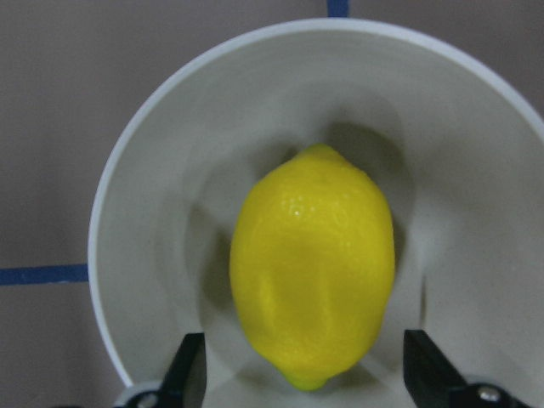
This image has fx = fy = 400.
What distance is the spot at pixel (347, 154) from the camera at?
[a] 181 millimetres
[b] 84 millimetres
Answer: [a]
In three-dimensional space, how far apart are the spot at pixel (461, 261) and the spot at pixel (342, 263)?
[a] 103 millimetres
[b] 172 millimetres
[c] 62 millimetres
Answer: [c]
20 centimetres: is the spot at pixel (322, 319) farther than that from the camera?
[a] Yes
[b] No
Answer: [b]
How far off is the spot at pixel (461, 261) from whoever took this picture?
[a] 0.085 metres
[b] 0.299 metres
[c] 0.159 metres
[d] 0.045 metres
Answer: [c]
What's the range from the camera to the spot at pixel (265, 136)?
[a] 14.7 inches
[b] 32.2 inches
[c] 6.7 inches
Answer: [c]
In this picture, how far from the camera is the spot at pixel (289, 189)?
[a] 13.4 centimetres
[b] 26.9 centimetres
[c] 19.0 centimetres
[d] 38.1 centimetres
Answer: [a]
